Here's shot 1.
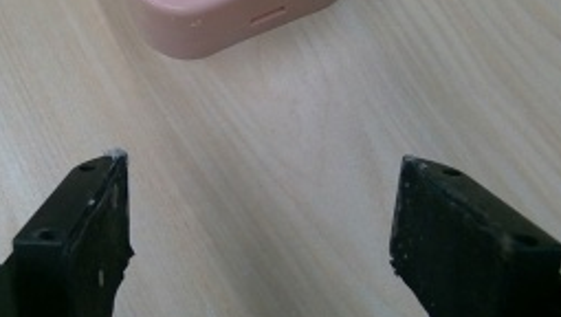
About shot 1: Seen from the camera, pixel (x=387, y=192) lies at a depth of one hundred seventy-nine millimetres.
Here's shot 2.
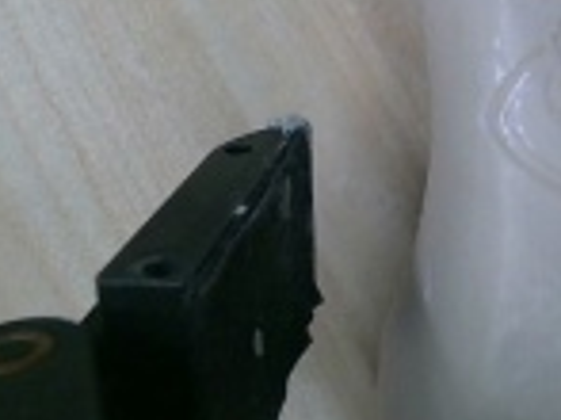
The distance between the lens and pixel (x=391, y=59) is one hundred twenty-two millimetres.
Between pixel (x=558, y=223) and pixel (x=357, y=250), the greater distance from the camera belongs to pixel (x=357, y=250).
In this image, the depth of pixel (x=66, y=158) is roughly one hundred thirty-three millimetres.
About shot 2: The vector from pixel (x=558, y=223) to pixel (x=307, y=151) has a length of twenty-nine millimetres.
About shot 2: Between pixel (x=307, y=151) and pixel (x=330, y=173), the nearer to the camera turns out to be pixel (x=307, y=151).
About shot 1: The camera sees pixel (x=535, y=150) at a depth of one hundred eighty-nine millimetres.
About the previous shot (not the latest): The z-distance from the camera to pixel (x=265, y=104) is one hundred seventy-eight millimetres.
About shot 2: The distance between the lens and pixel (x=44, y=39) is one hundred thirty-five millimetres.
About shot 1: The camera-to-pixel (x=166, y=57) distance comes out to one hundred seventy-six millimetres.
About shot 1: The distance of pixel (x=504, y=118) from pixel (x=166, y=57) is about one hundred twenty-nine millimetres.
